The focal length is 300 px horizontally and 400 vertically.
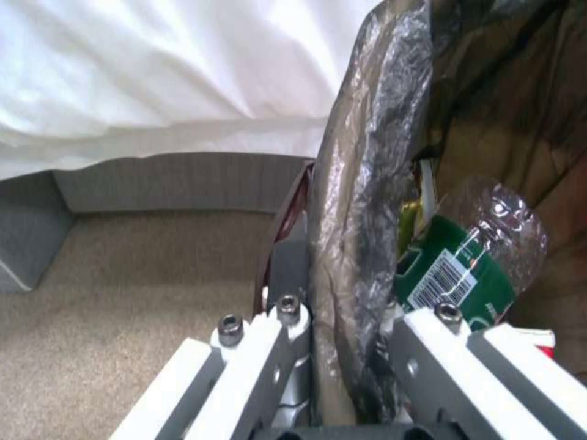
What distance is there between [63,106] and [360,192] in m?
0.29

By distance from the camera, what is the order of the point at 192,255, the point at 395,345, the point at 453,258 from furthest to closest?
the point at 192,255, the point at 453,258, the point at 395,345

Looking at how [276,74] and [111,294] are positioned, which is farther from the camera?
[111,294]

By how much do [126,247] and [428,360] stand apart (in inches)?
23.07

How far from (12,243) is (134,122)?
1.118ft

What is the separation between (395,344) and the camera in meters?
0.10

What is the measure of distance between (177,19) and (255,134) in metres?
0.10

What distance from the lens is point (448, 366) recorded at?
7.4cm

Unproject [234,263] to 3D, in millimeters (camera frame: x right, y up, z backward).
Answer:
(-107, -57, -546)

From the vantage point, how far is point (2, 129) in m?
0.27

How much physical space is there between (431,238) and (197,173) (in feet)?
1.53

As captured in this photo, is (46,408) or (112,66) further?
(46,408)

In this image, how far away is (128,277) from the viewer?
0.52 meters

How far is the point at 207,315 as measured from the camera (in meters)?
0.49

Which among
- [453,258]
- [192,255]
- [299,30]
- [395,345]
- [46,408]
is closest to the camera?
[395,345]

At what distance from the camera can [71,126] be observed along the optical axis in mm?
273

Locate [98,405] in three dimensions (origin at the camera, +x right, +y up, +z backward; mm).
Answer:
(-269, -190, -407)

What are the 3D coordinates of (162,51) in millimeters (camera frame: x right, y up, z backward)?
(-107, 105, -241)

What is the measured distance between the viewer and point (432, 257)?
6.37 inches

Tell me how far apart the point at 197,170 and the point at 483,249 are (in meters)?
0.49

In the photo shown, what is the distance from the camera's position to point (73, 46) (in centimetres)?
24.0

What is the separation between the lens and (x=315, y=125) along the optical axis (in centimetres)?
27.8

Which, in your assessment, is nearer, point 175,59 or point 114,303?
point 175,59
